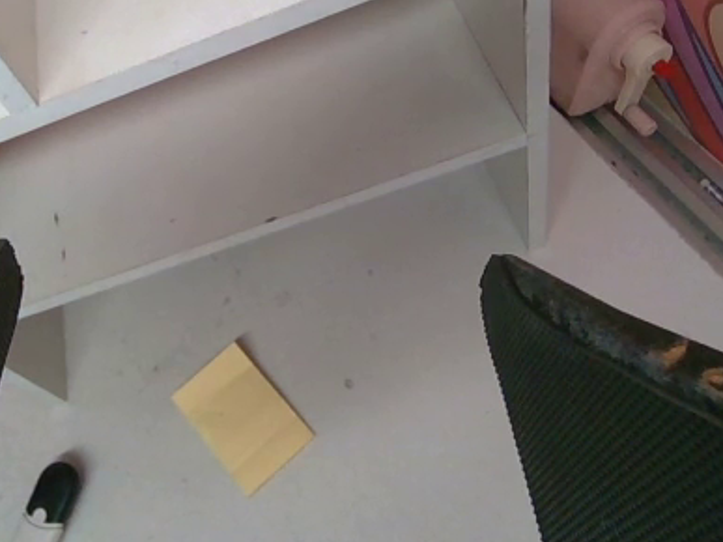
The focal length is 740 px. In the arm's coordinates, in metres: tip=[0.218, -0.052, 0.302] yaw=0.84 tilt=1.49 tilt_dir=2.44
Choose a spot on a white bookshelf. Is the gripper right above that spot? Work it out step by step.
White bookshelf: at (269, 17)
Where the gripper would land: (432, 525)
Gap right in the picture ~ -0.011 m
Gap up in the picture ~ 0.125 m
Picture right, in the arm's axes = (cos(yaw), sin(yaw)) = (cos(0.84), sin(0.84)) = (0.667, 0.745)
Picture up, in the arm's axes = (-sin(yaw), cos(yaw)) = (-0.745, 0.667)
Move = gap right * picture right + gap up * picture up = -0.011 * (0.667, 0.745) + 0.125 * (-0.745, 0.667) = (-0.100, 0.075) m
New position = tip + move = (0.218, -0.052) + (-0.100, 0.075) = (0.118, 0.023) m
Distance to move = sqrt((-0.100)**2 + 0.075**2) = 0.125 m
Lined up (within 0.02 m)? 0.125 >= 0.02, so no
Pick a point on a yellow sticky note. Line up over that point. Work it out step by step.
Yellow sticky note: at (236, 410)
Where the gripper would land: (432, 525)
Gap right in the picture ~ -0.107 m
Gap up in the picture ~ 0.068 m
Picture right, in the arm's axes = (cos(yaw), sin(yaw)) = (cos(0.84), sin(0.84)) = (0.667, 0.745)
Picture up, in the arm's axes = (-sin(yaw), cos(yaw)) = (-0.745, 0.667)
Move = gap right * picture right + gap up * picture up = -0.107 * (0.667, 0.745) + 0.068 * (-0.745, 0.667) = (-0.122, -0.034) m
New position = tip + move = (0.218, -0.052) + (-0.122, -0.034) = (0.096, -0.086) m
Distance to move = sqrt((-0.122)**2 + (-0.034)**2) = 0.127 m
Lined up already (within 0.02 m)? 0.127 >= 0.02, so no
